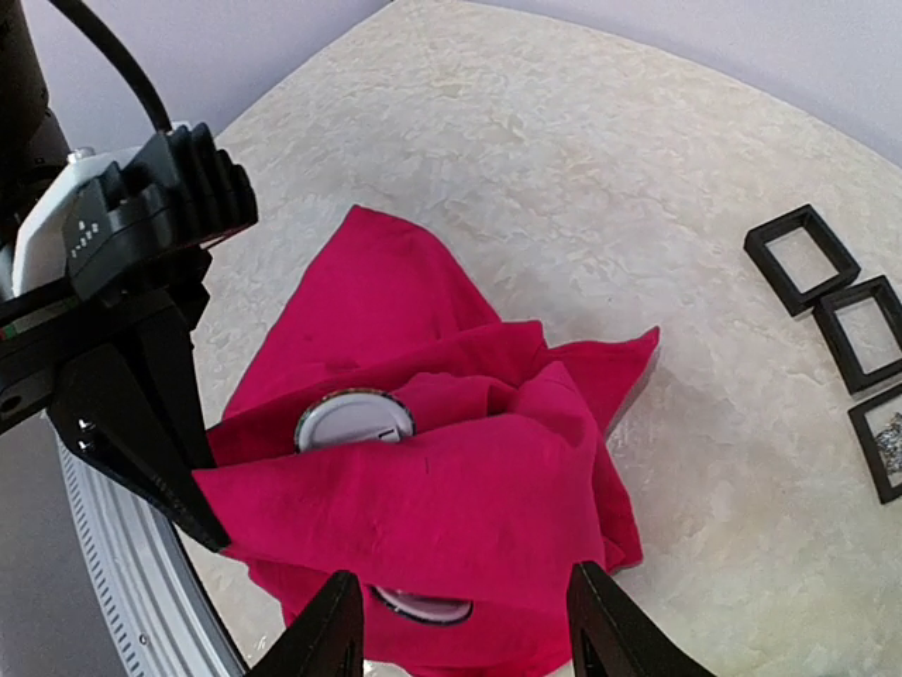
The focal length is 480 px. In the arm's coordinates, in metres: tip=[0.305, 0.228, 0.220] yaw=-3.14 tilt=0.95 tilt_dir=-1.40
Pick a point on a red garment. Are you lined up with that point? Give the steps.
Red garment: pixel (481, 511)
Going straight down, the gripper lands at: (505, 583)
Offset right in the image ≈ -0.005 m
Offset up in the image ≈ 0.024 m
Image right, in the arm's axes = (cos(yaw), sin(yaw)) = (cos(-3.14), sin(-3.14)) = (-1.000, -0.002)
Image up, in the arm's axes = (-sin(yaw), cos(yaw)) = (0.002, -1.000)
Move = offset right × image right + offset up × image up = -0.005 × (-1.000, -0.002) + 0.024 × (0.002, -1.000) = (0.005, -0.024) m
Goal = tip + move = (0.305, 0.228) + (0.005, -0.024) = (0.310, 0.204) m
Distance to move = √(0.005² + (-0.024)²) = 0.025 m
Lined up (within 0.02 m)? 0.025 ≥ 0.02, so no
